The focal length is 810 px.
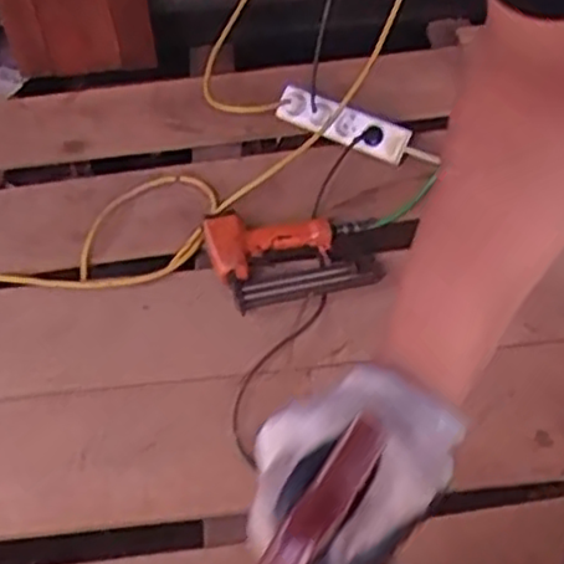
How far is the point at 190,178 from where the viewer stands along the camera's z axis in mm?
1352

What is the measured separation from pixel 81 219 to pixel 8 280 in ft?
0.503

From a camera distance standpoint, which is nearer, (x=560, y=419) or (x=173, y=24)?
(x=560, y=419)

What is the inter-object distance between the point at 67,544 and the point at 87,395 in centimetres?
20.5

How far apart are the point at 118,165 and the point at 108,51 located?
299 millimetres

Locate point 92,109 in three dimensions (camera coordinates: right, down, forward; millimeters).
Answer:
(-356, -324, 1522)

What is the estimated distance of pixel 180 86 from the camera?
59.58 inches

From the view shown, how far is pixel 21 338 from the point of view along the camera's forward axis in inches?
45.89

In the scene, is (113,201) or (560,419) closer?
(560,419)

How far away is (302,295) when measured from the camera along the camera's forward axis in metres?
1.201

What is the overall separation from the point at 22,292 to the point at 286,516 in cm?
95.4

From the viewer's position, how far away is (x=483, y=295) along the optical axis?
43.7 cm

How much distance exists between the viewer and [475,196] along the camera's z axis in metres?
0.445

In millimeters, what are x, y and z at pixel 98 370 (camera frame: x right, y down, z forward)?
(-254, 123, 1135)

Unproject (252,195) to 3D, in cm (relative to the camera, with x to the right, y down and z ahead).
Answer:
(-4.8, -14.3, 134.3)

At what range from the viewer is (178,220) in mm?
1318

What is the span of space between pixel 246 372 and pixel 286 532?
771mm

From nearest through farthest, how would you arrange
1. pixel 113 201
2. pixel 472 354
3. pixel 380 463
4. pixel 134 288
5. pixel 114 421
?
pixel 380 463
pixel 472 354
pixel 114 421
pixel 134 288
pixel 113 201

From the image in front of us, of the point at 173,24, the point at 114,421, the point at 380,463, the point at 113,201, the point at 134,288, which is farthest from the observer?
the point at 173,24

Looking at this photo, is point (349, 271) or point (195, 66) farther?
point (195, 66)

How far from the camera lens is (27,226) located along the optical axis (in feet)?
4.289

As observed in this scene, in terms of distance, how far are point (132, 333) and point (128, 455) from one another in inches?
7.39

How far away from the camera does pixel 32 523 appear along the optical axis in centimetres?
100.5
